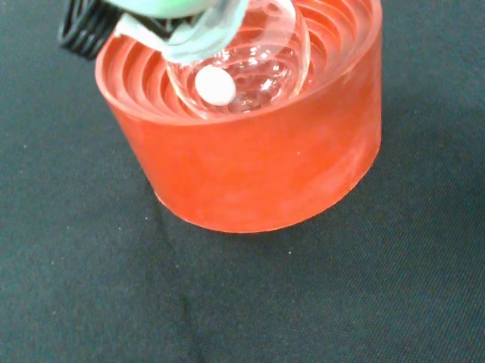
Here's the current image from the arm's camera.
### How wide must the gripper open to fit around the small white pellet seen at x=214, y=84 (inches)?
approximately 0.5 inches

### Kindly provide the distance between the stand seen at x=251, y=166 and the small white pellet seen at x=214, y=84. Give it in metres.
approximately 0.029 metres

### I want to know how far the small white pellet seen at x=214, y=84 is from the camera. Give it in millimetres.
approximately 143 millimetres

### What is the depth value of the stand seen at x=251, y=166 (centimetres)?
approximately 13.6 centimetres

